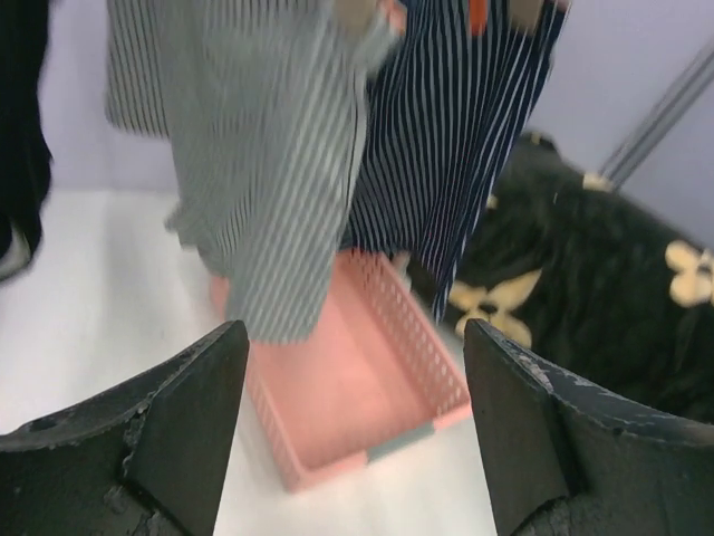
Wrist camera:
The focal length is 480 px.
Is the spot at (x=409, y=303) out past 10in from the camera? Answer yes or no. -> Yes
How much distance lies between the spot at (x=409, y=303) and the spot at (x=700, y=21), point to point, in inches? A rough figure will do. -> 25in
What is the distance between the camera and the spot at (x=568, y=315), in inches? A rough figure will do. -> 22in
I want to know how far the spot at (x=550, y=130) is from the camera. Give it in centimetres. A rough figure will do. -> 82cm
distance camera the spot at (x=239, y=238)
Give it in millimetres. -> 346mm
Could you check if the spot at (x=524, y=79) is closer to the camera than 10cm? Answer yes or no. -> No
